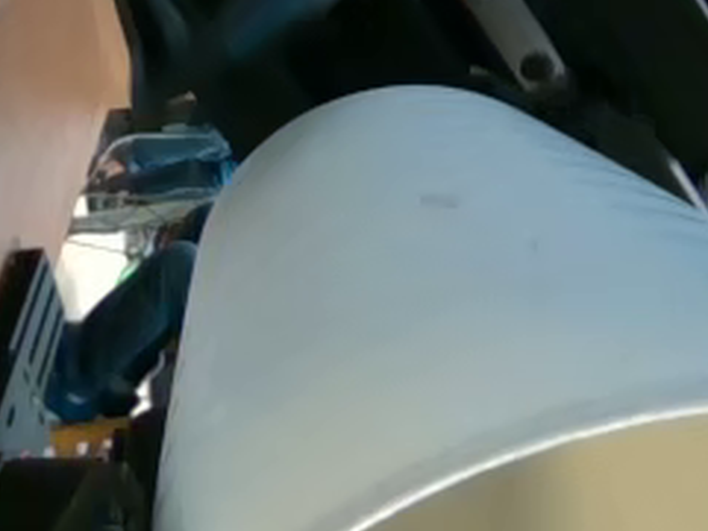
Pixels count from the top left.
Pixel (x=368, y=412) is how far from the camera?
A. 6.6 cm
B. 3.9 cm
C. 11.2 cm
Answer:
A.
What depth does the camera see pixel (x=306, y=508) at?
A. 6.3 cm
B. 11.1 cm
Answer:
A.
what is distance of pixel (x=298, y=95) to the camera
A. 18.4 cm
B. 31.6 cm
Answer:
A.
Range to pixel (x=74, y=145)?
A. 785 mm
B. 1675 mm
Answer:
A.
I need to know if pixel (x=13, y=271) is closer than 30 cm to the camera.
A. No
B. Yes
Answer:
A.
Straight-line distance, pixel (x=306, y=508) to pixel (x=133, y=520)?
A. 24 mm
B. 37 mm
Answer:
A.
